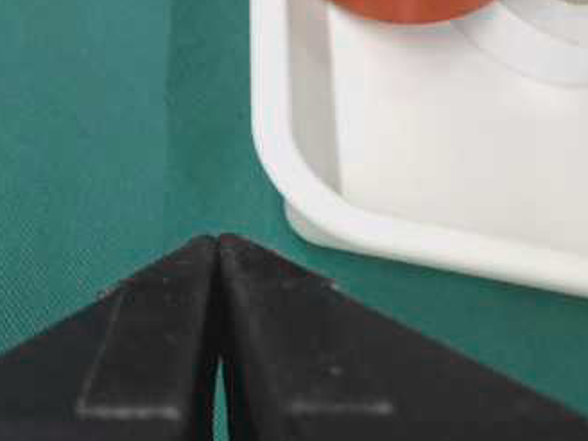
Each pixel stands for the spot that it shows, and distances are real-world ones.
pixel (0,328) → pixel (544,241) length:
14.5 cm.
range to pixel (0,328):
22.6 cm.
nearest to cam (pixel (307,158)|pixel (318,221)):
Pixel (318,221).
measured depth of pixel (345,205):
23.6 cm.
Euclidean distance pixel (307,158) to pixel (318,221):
5.3 cm.
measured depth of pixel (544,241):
30.4 cm.
